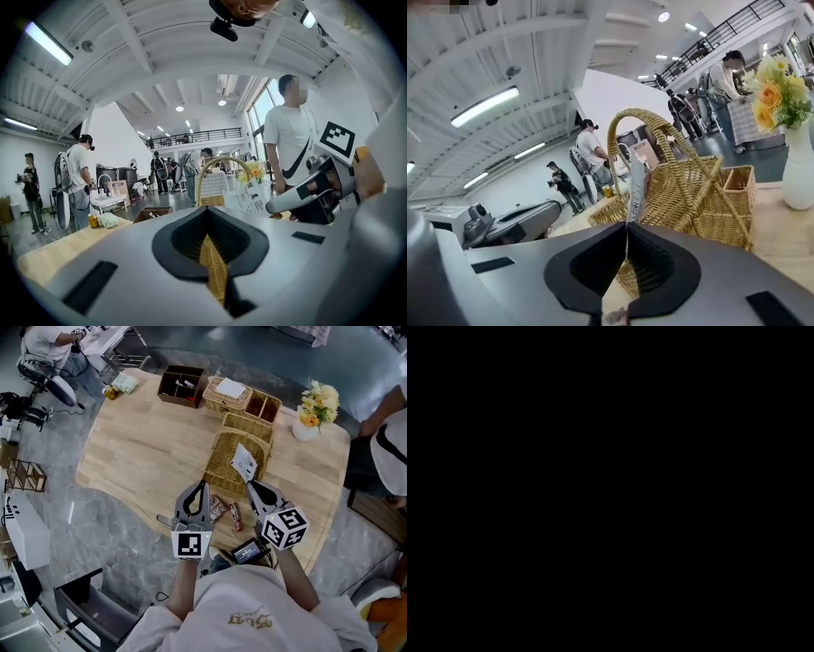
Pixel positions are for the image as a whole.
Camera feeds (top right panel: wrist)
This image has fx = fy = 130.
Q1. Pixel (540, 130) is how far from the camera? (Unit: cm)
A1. Roughly 391.7 centimeters.

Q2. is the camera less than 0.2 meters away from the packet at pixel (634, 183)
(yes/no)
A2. Yes.

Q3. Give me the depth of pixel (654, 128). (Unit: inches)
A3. Roughly 4.5 inches.

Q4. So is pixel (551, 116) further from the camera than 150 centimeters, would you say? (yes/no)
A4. Yes.

